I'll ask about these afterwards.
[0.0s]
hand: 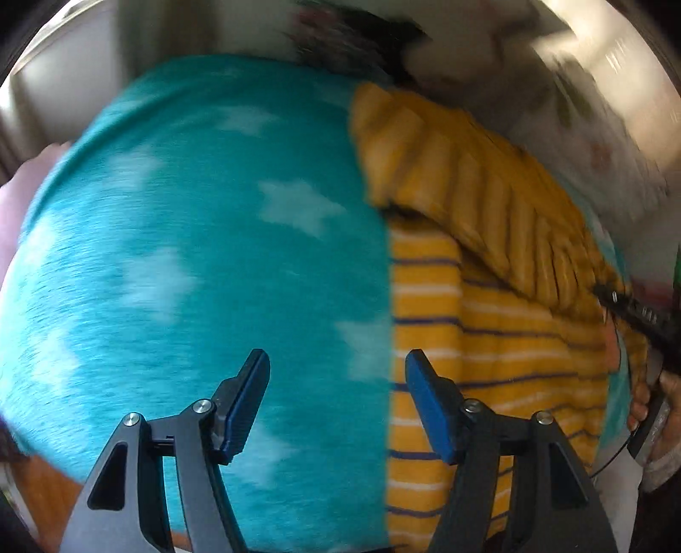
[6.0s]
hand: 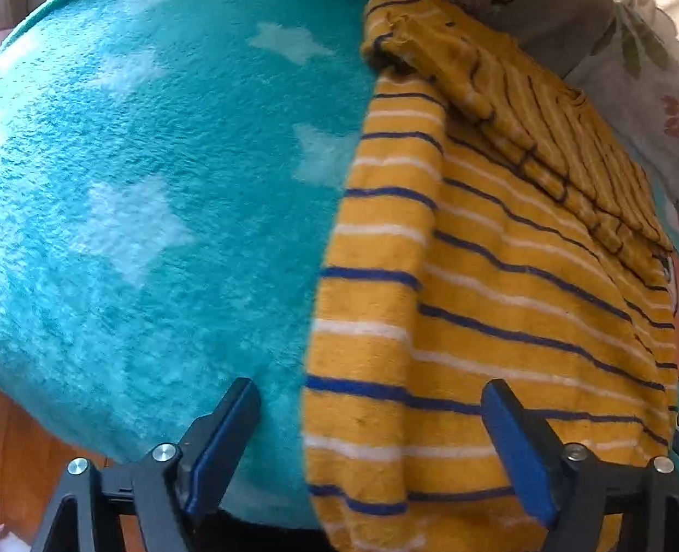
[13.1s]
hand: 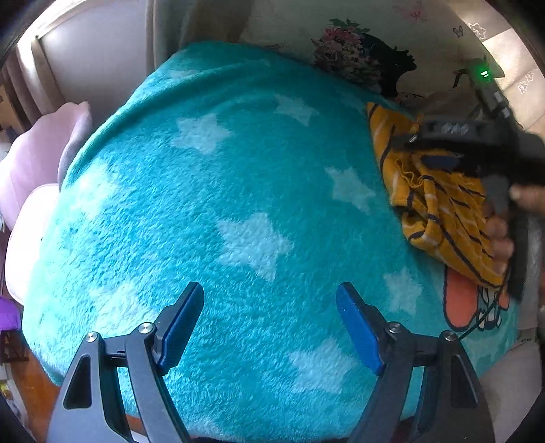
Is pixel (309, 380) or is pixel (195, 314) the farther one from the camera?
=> pixel (309, 380)
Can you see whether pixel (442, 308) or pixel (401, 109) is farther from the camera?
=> pixel (401, 109)
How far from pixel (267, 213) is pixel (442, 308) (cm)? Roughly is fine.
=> 24
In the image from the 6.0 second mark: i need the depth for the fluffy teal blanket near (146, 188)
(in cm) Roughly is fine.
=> 13
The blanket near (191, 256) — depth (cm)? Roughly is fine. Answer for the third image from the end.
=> 15
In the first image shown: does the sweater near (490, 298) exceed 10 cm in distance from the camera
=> Yes.
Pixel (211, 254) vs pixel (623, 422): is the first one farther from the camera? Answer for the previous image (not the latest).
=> No.
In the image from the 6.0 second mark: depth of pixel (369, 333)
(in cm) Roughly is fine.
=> 11
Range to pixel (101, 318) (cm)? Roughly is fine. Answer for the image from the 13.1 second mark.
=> 10
